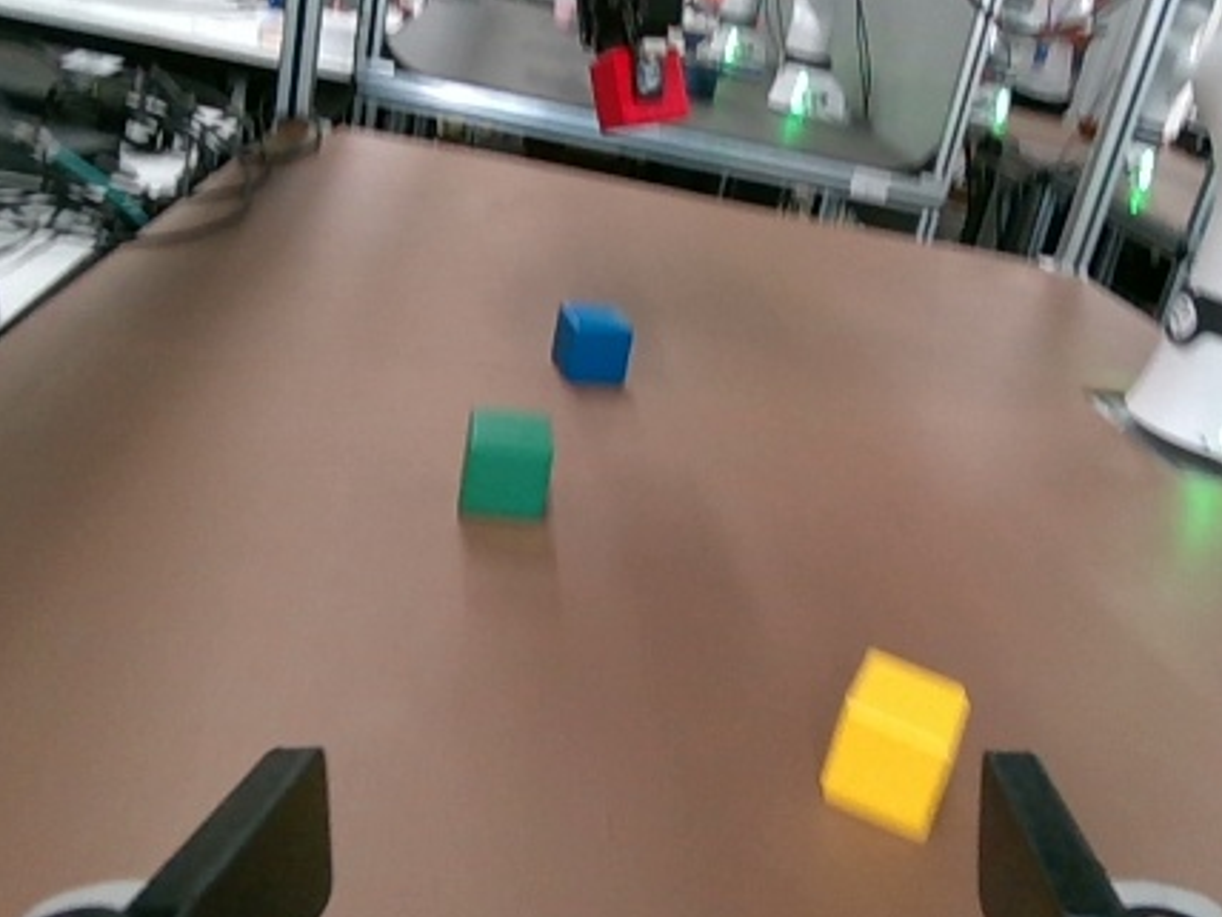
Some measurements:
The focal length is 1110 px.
How wide must the gripper open to fit around the blue cube? No need to be exact. about 7 cm
What's the camera depth reading for the red block? No need to be exact. about 71 cm
